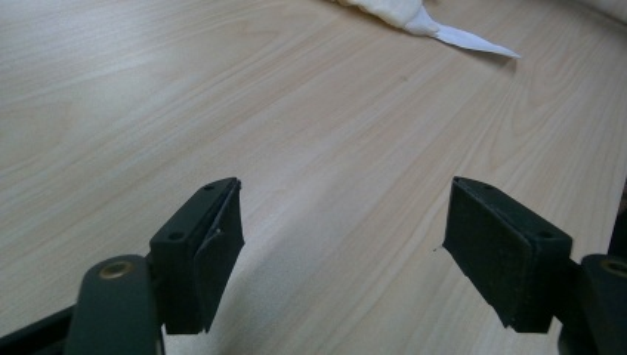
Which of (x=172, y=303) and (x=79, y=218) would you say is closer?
(x=172, y=303)

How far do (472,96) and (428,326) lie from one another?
16.4 centimetres

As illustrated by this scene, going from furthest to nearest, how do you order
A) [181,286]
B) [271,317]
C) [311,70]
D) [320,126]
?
[311,70], [320,126], [271,317], [181,286]

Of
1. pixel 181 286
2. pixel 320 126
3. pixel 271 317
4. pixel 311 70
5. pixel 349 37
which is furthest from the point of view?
pixel 349 37

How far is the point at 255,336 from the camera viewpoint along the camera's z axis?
4.82 inches

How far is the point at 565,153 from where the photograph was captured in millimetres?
214

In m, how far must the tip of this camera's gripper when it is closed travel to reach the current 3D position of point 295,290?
0.048

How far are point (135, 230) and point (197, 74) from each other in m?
0.100

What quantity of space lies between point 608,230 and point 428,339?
0.138 metres

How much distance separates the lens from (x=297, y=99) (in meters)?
0.194

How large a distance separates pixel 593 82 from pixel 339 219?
0.271 metres

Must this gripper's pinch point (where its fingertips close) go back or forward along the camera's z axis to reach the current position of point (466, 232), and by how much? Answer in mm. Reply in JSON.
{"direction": "back", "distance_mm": 26}

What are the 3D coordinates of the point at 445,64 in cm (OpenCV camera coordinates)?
(10.0, -8.6, 24.3)

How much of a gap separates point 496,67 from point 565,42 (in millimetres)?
110

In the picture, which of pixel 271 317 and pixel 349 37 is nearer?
pixel 271 317

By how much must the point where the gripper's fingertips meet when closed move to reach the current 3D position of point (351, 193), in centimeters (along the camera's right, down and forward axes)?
(1.0, 0.0, 5.2)

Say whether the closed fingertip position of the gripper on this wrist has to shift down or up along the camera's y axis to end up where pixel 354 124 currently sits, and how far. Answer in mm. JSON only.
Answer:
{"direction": "up", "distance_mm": 39}

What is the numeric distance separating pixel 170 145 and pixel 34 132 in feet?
0.201

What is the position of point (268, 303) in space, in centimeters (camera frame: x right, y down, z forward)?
(-1.8, 5.1, 13.0)

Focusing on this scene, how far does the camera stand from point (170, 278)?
64mm

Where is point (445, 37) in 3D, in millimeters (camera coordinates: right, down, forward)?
(107, -114, 259)

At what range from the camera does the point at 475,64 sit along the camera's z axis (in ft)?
0.821

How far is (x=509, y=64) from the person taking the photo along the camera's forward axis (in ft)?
0.852

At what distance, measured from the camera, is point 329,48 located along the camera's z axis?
227 mm

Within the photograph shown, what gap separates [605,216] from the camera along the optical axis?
19.0 cm

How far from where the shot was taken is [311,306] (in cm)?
13.2

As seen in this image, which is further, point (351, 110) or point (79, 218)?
point (351, 110)
